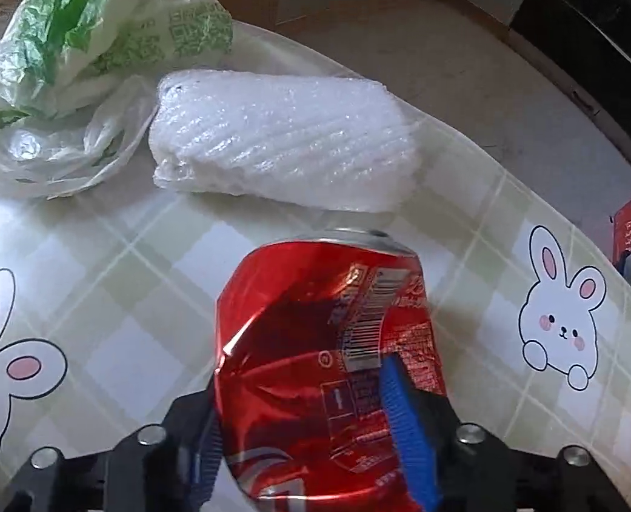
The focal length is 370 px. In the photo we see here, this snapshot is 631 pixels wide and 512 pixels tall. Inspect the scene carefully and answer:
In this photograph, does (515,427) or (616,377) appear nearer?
(515,427)

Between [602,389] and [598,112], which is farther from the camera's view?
[598,112]

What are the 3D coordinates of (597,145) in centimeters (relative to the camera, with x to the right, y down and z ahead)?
(113.3, -45.8, 113.9)

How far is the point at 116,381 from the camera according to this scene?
0.137 m

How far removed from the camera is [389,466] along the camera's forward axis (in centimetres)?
9.3

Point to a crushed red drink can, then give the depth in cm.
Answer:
(328, 387), 10.4 cm

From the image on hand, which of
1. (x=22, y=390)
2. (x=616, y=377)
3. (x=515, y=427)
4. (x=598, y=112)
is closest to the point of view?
(x=22, y=390)

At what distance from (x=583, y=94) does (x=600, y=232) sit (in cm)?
73.2

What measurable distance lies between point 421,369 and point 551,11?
1704 millimetres

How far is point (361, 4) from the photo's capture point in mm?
1090

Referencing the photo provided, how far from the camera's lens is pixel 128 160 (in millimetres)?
185

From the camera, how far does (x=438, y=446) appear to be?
2.85 inches

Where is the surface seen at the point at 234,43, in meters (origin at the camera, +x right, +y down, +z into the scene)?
(-0.060, -0.161, 0.245)

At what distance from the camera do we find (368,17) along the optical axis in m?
1.143

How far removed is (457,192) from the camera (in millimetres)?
212

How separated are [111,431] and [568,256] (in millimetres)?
278

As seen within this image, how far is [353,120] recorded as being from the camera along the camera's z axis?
15.3 cm

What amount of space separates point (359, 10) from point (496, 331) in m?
1.309
